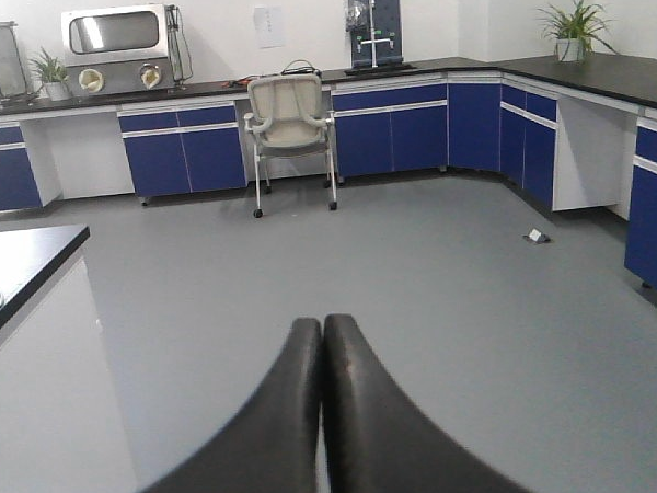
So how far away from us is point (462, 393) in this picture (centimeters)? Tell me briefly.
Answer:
Point (462, 393) appears at a camera distance of 169.9 cm.
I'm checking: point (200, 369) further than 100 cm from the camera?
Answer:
yes
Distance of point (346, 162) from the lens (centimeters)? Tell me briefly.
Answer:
From where the picture was taken, point (346, 162) is about 379.9 cm away.
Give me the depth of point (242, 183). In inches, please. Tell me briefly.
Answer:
The range from the camera to point (242, 183) is 149.7 in.
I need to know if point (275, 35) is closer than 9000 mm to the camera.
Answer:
yes
